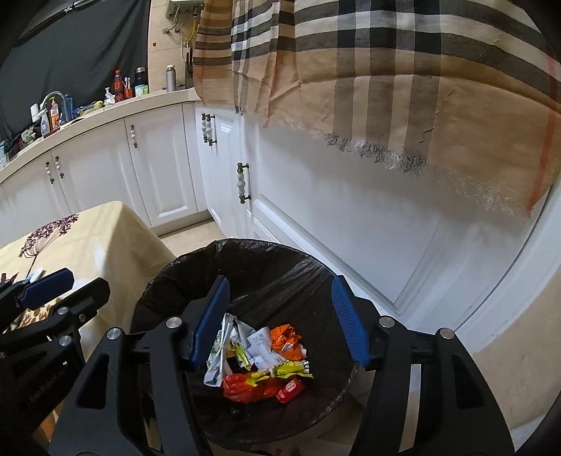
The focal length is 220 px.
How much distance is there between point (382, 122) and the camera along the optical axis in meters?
0.159

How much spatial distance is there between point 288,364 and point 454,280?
0.234 meters

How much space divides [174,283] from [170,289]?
0.036 feet

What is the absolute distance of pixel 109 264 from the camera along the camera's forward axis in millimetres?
181

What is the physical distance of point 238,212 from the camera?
0.719 meters

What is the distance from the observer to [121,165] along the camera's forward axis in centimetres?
80.3

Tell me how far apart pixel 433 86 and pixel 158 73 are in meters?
1.611

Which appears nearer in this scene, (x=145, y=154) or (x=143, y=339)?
(x=143, y=339)

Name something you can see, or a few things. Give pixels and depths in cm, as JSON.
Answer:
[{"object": "crumpled orange bag", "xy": [286, 337], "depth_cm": 26.9}, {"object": "plaid cloth", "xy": [386, 70], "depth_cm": 13.0}, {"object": "black-lined trash bin", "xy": [245, 246], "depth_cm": 32.0}]

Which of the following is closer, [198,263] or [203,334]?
[203,334]

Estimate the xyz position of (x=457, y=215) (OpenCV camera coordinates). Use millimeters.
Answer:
(175, -10, 163)

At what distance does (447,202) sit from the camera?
17.0 centimetres

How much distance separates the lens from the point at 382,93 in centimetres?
14.5

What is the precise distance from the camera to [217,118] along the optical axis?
638 millimetres

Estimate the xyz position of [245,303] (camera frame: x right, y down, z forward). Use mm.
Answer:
(-57, 122, 322)

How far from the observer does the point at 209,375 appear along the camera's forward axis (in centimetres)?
22.9

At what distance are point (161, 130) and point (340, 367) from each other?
1.097 m

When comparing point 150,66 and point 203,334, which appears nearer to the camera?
point 203,334
